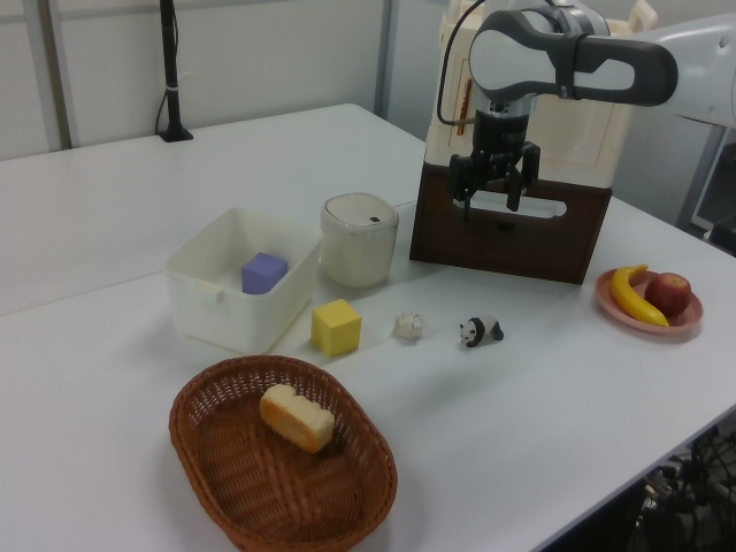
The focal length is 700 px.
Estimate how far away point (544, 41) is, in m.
0.74
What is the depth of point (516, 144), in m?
0.98
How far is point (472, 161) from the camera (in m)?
1.00
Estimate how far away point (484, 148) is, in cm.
98.4
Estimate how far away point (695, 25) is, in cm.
66.9
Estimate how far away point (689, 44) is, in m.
0.66
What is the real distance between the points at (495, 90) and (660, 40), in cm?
19.4
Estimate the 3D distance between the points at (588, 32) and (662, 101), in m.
0.18
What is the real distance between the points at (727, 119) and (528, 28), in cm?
23.2
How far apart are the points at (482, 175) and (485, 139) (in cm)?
5.5
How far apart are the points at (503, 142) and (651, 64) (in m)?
0.31
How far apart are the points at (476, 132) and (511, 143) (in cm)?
5.2
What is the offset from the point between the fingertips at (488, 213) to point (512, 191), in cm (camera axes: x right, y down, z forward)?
3.8, -3.4, 0.5
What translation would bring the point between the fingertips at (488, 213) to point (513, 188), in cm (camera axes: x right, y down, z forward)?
3.9, -3.9, 0.1
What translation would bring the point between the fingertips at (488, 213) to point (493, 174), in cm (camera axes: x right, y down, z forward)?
0.0, -5.2, -5.1
